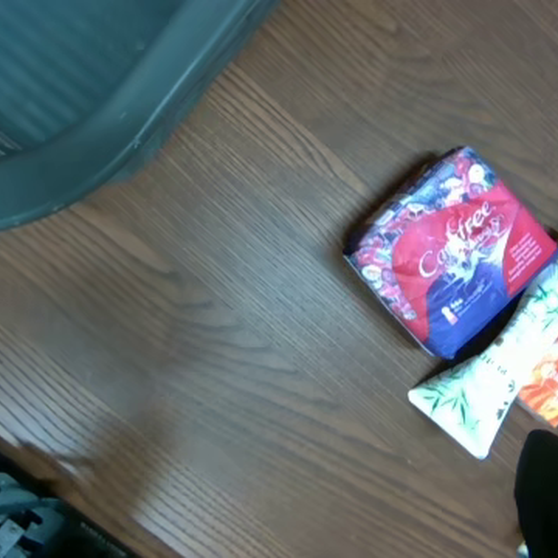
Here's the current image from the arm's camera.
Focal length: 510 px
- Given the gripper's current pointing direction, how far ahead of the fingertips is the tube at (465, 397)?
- 9.9 in
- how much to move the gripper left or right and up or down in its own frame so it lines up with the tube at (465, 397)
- right: 7.0 in and down: 7.5 in
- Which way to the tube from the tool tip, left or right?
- right
